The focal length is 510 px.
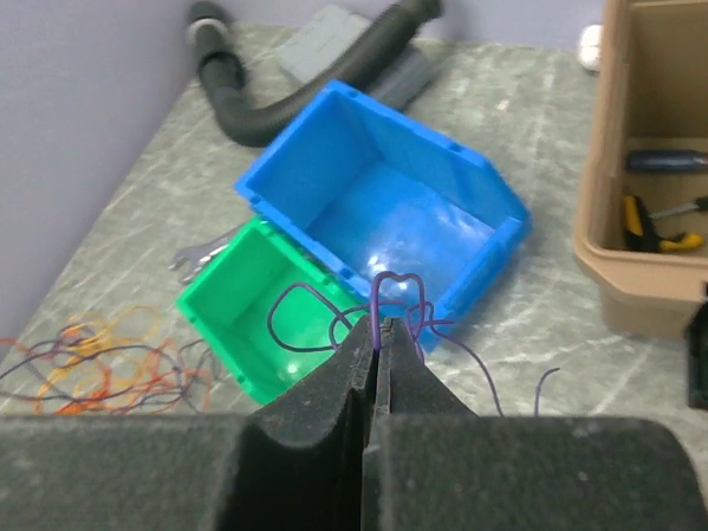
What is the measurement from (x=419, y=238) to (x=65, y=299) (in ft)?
1.61

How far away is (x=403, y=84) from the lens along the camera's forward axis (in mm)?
595

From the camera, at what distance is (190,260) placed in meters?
0.65

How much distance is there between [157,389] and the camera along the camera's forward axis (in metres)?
0.59

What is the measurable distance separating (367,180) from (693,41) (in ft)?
1.12

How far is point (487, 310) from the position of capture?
0.48 m

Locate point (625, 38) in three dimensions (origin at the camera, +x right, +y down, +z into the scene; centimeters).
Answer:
(19.9, -16.6, 35.5)

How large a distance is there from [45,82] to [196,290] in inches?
15.82

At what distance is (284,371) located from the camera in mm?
535

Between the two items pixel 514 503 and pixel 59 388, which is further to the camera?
pixel 59 388

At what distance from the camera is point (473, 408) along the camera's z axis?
0.45 metres

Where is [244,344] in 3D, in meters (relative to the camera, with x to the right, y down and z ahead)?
(-0.111, 0.081, 0.539)

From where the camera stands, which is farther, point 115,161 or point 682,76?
point 115,161

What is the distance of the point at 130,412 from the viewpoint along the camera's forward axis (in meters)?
0.59

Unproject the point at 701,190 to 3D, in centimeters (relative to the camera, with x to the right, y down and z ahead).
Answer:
(31.3, -6.7, 43.3)

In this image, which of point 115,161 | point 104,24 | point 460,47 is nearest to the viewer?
point 460,47

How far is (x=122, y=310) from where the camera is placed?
668 mm

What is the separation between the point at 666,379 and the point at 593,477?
440 mm

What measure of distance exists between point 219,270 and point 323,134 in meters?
0.17

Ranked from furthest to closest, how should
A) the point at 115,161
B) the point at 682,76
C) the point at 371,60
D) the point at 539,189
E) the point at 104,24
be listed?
the point at 115,161, the point at 104,24, the point at 371,60, the point at 539,189, the point at 682,76

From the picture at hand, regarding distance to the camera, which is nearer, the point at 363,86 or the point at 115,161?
the point at 363,86

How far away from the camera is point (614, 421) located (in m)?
0.03

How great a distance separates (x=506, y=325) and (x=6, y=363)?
0.65 meters
